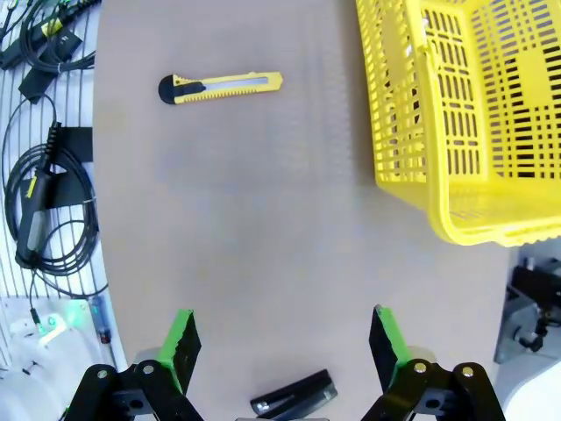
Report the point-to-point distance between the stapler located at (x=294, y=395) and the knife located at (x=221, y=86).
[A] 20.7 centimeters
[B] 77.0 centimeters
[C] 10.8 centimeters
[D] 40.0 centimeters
[D] 40.0 centimeters

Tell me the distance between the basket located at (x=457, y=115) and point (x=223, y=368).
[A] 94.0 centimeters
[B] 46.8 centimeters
[B] 46.8 centimeters

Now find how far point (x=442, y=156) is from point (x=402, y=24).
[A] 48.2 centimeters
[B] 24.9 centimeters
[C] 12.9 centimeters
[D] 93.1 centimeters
[C] 12.9 centimeters

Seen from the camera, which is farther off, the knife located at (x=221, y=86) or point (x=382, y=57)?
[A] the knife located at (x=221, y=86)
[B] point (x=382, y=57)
[A] the knife located at (x=221, y=86)

